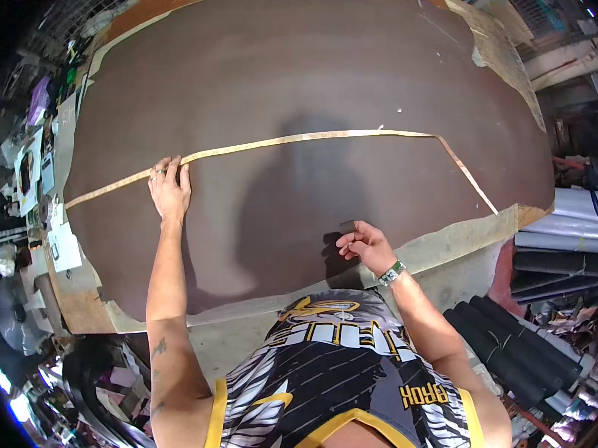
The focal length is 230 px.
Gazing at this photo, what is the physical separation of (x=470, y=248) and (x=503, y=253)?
178.7cm

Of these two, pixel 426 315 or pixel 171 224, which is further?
pixel 171 224

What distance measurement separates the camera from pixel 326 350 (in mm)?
231

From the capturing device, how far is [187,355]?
26.1cm

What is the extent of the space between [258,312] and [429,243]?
0.497 m

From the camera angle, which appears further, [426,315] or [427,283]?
[427,283]

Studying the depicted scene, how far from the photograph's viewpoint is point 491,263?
1.573m

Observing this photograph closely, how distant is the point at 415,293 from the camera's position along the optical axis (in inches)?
14.65

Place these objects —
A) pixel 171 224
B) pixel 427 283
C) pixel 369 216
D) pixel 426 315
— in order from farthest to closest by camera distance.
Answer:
1. pixel 427 283
2. pixel 369 216
3. pixel 171 224
4. pixel 426 315

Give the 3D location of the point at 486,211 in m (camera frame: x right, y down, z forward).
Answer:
(0.625, -0.050, 0.579)

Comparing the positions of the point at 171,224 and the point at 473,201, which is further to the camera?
the point at 473,201

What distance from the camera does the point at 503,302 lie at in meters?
1.571

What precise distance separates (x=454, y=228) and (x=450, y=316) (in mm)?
1513

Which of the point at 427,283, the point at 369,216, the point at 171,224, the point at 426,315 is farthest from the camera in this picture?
the point at 427,283

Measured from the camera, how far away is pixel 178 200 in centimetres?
44.6

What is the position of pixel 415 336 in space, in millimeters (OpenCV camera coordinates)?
(219, 215, 358)

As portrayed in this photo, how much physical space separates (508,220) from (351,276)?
66.7 centimetres

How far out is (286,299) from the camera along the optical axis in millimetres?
537

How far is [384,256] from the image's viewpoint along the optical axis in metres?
0.395

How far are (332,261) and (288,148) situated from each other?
286mm

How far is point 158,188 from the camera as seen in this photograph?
43.1 centimetres

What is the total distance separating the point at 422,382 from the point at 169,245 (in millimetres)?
487

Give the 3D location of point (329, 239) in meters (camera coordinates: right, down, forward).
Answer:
(0.071, 0.035, 0.532)
